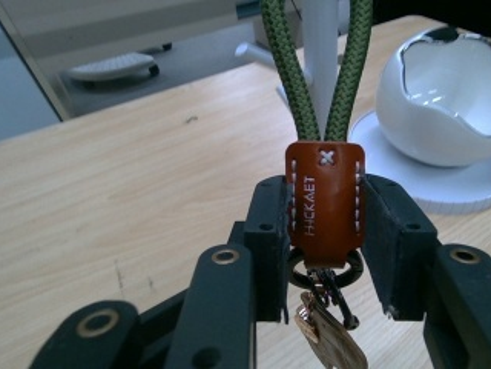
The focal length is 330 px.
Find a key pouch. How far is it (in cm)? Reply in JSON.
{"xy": [324, 171], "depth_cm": 9.4}
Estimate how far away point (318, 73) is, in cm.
20.0
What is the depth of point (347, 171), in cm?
9.5
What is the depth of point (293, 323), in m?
0.230
